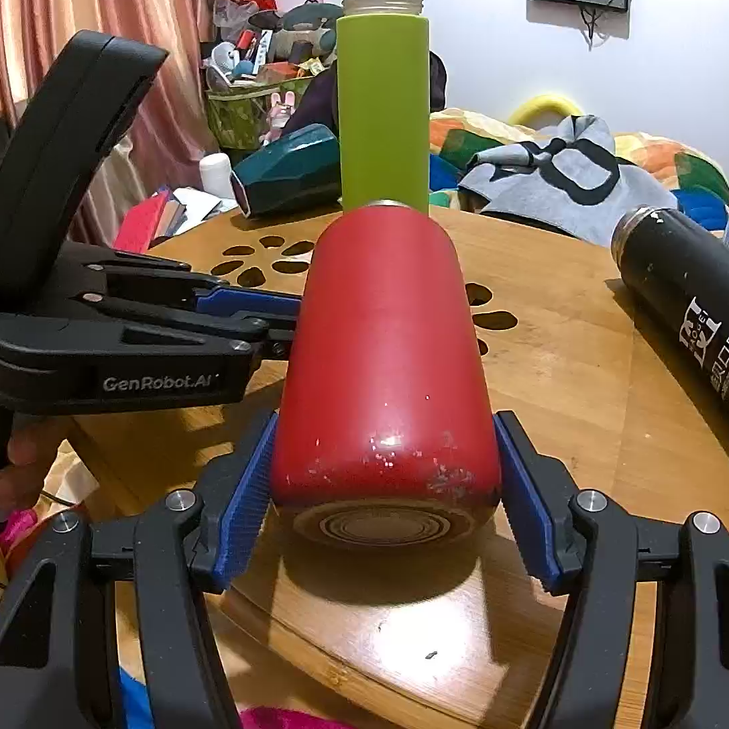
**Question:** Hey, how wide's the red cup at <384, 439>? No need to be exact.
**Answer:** 0.05 m

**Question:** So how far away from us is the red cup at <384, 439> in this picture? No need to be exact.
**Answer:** 0.09 m

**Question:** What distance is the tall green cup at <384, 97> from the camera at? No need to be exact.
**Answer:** 0.24 m

